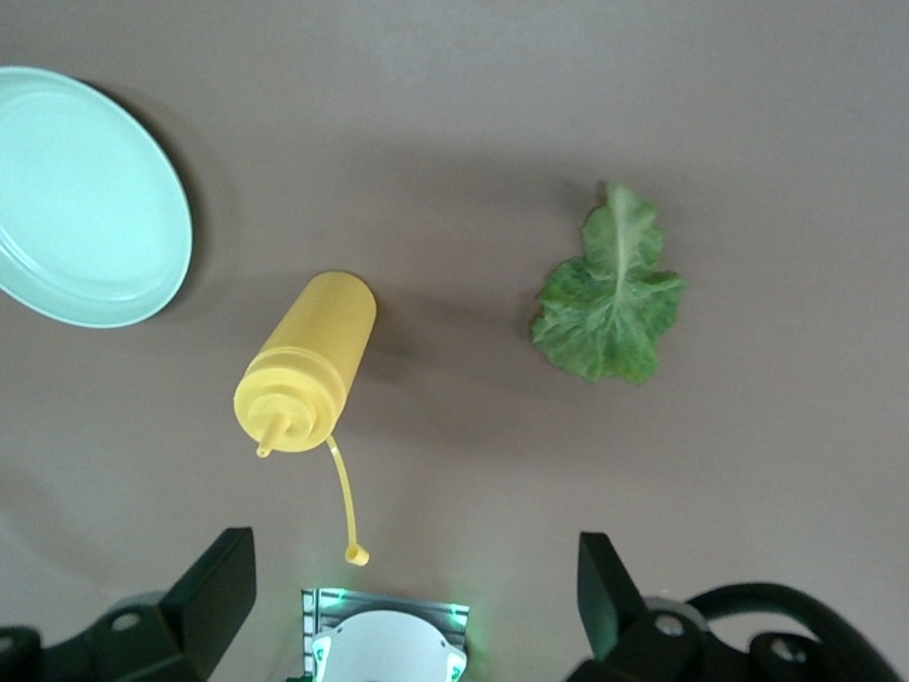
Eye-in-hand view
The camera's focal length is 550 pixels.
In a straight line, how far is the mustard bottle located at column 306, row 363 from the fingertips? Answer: 186 mm
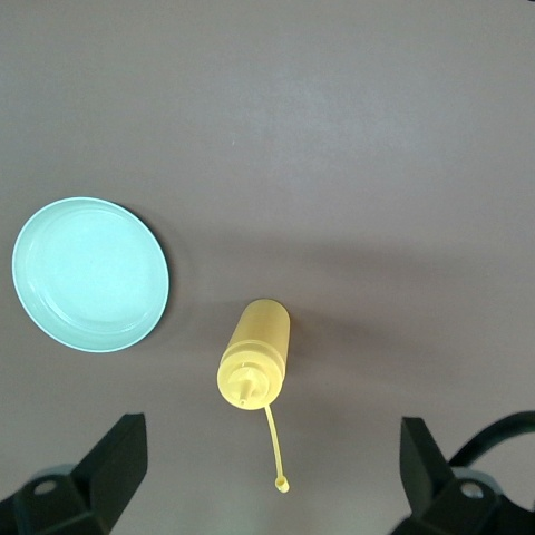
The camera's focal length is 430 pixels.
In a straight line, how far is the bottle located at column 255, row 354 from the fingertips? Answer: 254 mm
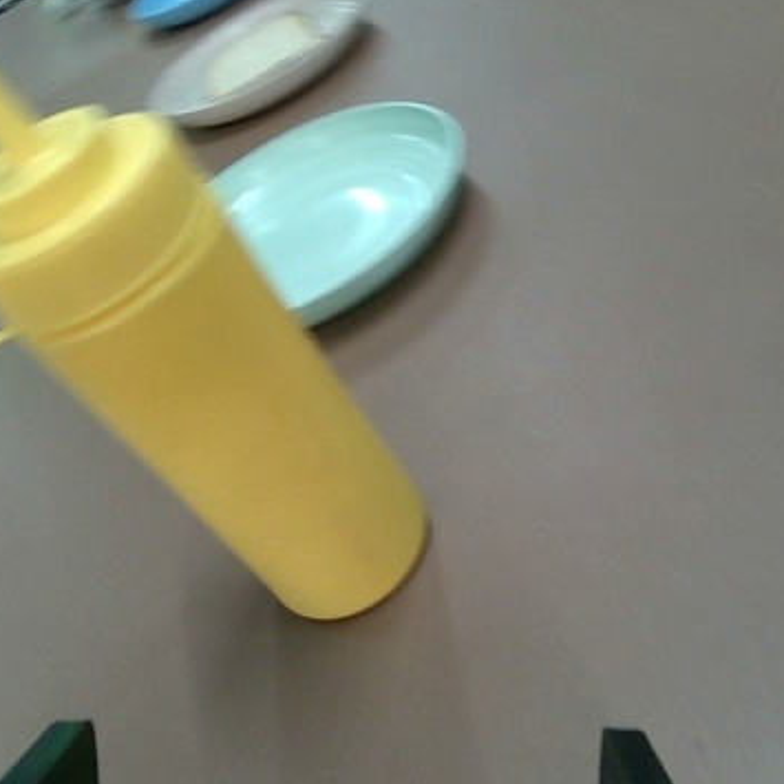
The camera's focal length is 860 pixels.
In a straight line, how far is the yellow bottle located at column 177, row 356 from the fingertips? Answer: 109 mm
